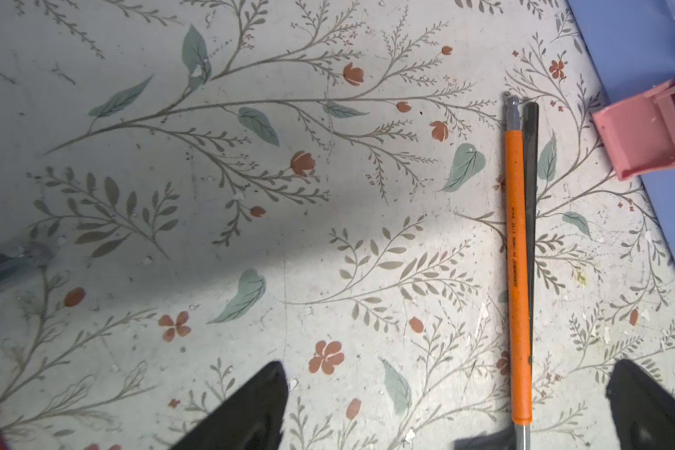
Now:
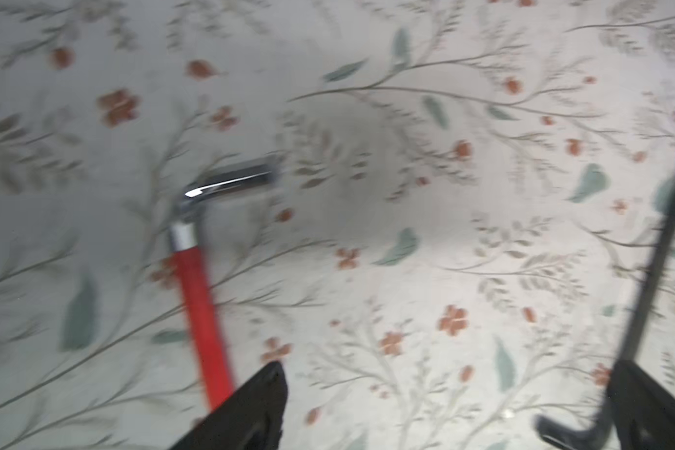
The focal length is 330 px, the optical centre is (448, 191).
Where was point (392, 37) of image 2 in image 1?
[181, 44]
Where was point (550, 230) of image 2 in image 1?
[426, 228]
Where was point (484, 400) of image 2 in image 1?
[379, 430]
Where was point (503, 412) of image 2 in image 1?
[404, 435]
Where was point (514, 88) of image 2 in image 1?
[355, 77]
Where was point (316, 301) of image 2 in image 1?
[142, 386]
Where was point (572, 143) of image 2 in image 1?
[437, 127]
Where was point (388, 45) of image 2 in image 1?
[177, 55]
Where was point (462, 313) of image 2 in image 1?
[337, 346]
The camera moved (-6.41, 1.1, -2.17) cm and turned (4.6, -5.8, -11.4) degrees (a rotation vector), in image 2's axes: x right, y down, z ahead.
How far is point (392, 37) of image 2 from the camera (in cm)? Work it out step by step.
Same point in image 1: (181, 44)
Lens distortion: small, but non-square pixels can throw off triangulation
Depth ≈ 19.7 cm
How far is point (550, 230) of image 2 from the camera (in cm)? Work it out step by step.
Same point in image 1: (426, 228)
Lens distortion: small
With the camera's turn undone = (426, 228) rotated by (-4.6, 5.8, 11.4) degrees = (450, 253)
Parallax in x = 450 − 550 = -100 px
Pixels from centre = 450 − 448 = 2 px
Depth = (focal length × move right − pixels from centre × move ahead) ÷ parallax = (330 × (-6.41) − 2 × (-2.17)) ÷ (-100) = (-2115.3 − (-4.34)) ÷ (-100) = -2110.96 ÷ (-100) = 21.1 cm
